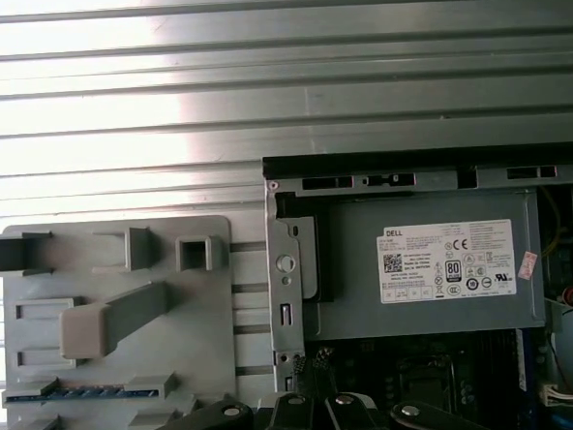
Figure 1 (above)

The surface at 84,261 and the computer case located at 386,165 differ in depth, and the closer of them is the computer case located at 386,165.
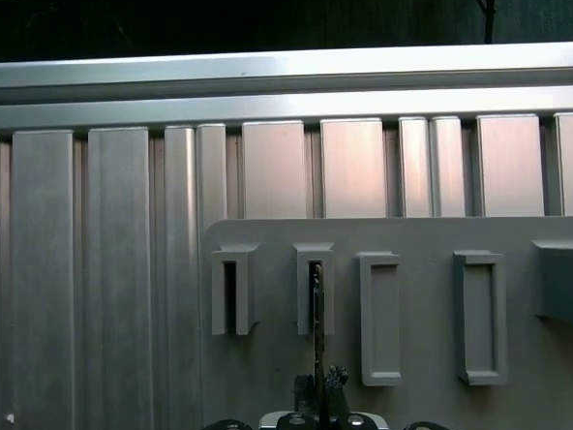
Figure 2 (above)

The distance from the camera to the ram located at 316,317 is 156 millimetres.
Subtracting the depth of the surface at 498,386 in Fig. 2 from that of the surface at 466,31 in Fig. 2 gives 857 millimetres.
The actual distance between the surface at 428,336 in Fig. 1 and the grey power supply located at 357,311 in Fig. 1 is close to 175 millimetres.
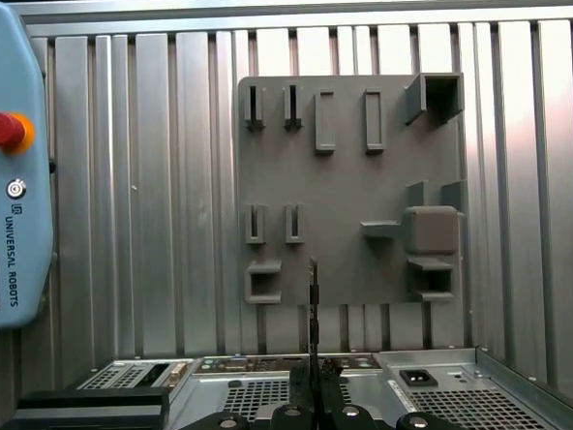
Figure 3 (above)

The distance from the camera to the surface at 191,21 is 376 millimetres.
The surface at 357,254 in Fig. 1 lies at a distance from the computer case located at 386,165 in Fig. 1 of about 51 millimetres.
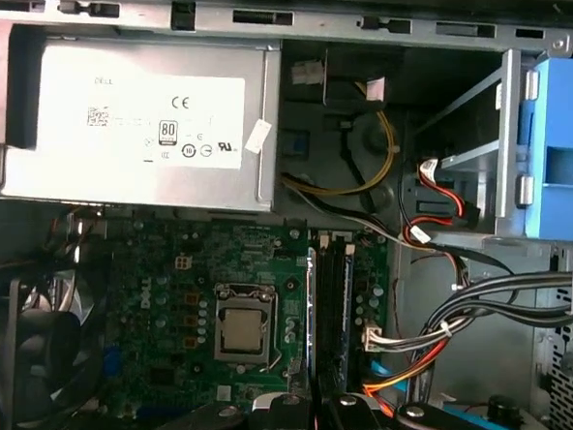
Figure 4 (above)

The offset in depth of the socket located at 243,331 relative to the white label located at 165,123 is 133 millimetres.
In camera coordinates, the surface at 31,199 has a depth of 191 millimetres.
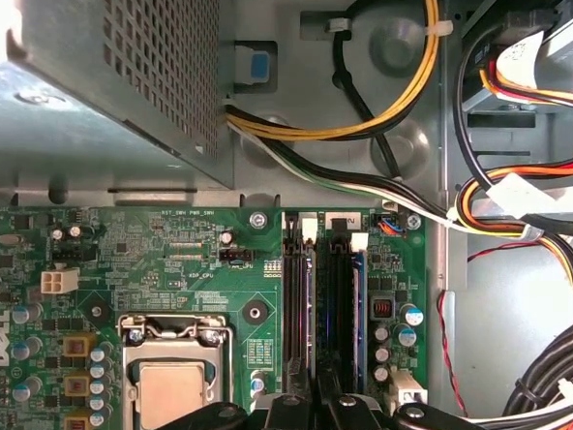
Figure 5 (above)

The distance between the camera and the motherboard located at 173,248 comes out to 181 millimetres.
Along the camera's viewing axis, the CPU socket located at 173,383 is 173 millimetres out.
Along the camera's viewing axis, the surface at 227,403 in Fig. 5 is 98 millimetres out.
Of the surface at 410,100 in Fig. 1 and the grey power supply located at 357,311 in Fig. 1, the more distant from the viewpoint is the surface at 410,100 in Fig. 1.
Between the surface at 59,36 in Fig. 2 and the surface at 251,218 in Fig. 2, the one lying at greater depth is the surface at 59,36 in Fig. 2.
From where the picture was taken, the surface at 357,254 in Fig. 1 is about 214 millimetres away.
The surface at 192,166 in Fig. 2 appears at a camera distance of 195 millimetres.
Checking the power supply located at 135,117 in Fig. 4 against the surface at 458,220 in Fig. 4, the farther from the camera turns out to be the surface at 458,220 in Fig. 4.
